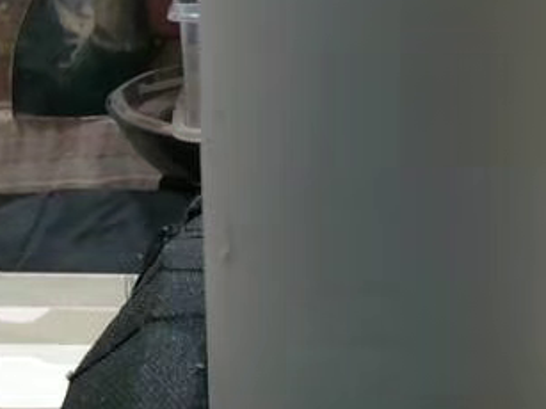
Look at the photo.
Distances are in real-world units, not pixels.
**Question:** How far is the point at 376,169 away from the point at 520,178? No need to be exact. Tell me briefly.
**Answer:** About 11 millimetres apart.

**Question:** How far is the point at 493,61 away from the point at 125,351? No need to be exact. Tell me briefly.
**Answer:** About 45 millimetres apart.

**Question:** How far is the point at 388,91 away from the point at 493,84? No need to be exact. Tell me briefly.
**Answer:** About 8 millimetres apart.

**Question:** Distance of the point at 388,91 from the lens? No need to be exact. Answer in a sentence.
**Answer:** I'd say 54 millimetres.

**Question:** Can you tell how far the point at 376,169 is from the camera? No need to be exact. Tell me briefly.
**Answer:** Somewhere near 57 millimetres.

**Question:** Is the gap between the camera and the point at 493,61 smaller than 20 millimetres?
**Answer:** no

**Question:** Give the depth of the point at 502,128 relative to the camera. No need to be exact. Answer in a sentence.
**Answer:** That's 54 millimetres.

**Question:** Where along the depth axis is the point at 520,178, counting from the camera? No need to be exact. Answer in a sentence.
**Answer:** Its depth is about 56 millimetres.

